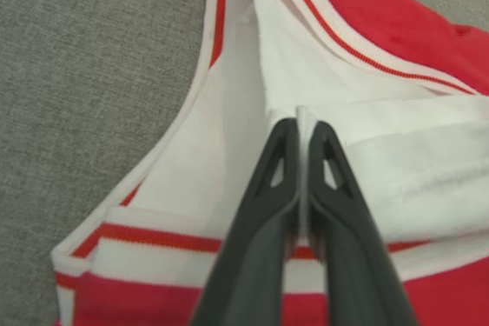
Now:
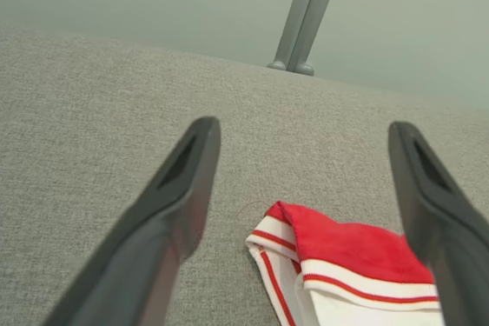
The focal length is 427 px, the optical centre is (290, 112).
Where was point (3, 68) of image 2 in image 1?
out of view
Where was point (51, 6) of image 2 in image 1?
out of view
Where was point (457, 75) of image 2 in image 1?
out of view
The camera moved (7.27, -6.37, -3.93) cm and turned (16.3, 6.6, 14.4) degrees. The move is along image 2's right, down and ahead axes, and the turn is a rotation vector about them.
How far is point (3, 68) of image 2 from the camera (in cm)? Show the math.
Same point in image 1: out of view, so can't triangulate
Depth ≈ 33.8 cm
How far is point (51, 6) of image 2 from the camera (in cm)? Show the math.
Same point in image 1: out of view, so can't triangulate
Depth ≈ 69.8 cm
